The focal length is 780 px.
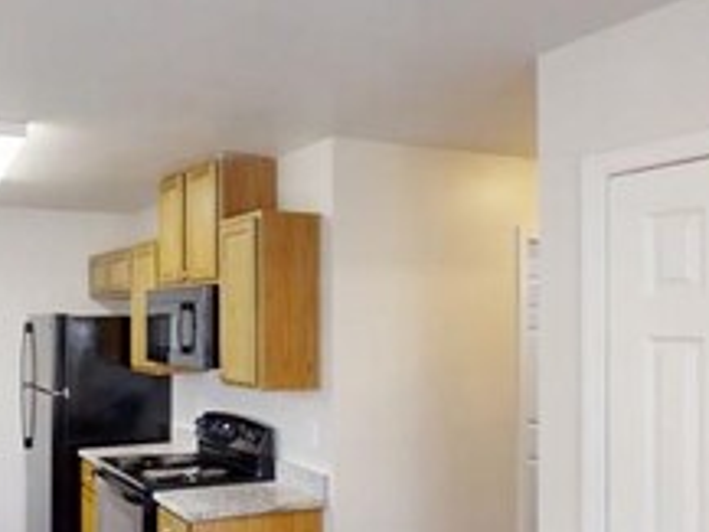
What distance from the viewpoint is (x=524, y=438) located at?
400 centimetres

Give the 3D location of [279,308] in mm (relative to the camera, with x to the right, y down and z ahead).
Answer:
(-354, 189, 3342)

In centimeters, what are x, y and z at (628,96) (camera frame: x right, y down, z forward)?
(68, -44, 232)

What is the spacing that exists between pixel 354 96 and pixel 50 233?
126 inches

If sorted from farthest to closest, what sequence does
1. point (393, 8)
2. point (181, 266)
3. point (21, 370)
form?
1. point (21, 370)
2. point (181, 266)
3. point (393, 8)

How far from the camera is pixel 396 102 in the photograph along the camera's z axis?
9.82 ft

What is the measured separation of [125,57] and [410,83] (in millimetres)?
976

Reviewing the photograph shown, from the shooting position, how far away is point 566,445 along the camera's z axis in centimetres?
242

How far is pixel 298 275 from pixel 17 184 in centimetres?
192

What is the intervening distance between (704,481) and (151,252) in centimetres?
305

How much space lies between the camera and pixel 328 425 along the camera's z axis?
3397mm

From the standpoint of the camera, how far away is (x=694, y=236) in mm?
2149

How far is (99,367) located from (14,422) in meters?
0.98

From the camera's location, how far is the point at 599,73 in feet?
7.89

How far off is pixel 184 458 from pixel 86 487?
0.68 m

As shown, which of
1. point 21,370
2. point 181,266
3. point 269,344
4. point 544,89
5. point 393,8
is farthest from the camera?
point 21,370

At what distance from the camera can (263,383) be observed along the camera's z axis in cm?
327

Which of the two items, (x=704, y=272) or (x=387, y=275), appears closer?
(x=704, y=272)

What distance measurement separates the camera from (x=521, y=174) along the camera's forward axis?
405cm

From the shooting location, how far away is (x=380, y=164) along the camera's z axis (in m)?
3.60

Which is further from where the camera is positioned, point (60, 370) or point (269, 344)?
point (60, 370)

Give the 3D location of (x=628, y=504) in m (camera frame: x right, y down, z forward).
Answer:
(0.69, 0.64, 2.24)

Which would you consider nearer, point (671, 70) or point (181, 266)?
point (671, 70)
